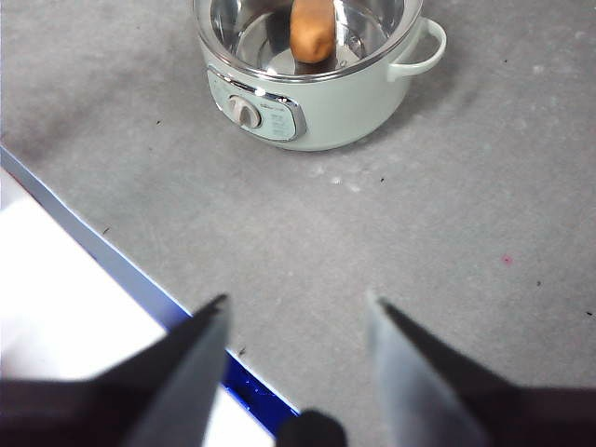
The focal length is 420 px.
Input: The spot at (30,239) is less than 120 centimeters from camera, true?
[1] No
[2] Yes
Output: 2
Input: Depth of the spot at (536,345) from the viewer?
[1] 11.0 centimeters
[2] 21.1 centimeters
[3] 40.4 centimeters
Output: 3
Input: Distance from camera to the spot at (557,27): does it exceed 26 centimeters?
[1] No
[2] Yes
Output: 2
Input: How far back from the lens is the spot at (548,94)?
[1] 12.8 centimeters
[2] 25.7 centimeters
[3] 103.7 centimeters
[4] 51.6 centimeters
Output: 4
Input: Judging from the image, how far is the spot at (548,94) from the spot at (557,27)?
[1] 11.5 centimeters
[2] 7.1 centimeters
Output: 1
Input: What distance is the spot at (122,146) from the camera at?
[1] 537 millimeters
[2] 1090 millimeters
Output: 1
